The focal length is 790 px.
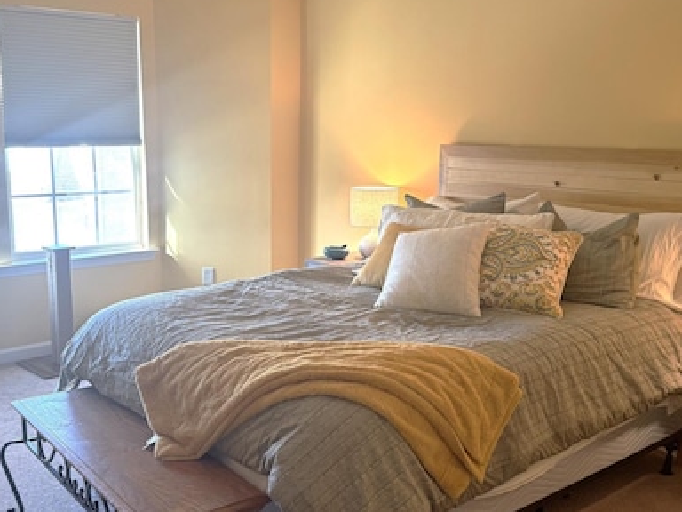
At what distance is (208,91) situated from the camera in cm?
504

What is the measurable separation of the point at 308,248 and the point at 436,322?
2.31 meters

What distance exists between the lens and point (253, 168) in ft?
16.2

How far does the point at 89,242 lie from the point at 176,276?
624 mm

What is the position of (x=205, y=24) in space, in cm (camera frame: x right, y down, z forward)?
(-86, -146, 495)

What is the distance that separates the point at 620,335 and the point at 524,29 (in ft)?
5.55

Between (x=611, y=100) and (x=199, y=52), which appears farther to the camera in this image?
(x=199, y=52)

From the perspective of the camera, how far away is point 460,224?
334cm

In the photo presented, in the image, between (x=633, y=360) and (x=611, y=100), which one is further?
(x=611, y=100)

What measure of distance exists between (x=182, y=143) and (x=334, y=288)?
2.21m

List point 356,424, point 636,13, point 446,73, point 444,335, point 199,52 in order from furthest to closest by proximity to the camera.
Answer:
point 199,52
point 446,73
point 636,13
point 444,335
point 356,424

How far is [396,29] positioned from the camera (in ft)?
14.5

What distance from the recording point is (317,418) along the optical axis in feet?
6.91

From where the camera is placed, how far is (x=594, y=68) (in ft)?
11.9

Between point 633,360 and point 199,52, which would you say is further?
point 199,52

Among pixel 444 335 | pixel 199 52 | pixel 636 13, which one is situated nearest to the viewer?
pixel 444 335

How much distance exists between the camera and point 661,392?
9.68 feet

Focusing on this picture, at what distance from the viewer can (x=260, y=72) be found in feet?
15.7

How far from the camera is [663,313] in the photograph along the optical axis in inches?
124

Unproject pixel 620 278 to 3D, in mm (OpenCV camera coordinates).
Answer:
(1108, 88, 3154)

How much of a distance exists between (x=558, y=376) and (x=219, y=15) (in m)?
3.30

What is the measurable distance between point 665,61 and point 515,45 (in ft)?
2.49

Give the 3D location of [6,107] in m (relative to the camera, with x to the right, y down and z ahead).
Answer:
(-1.98, -0.88, 4.63)
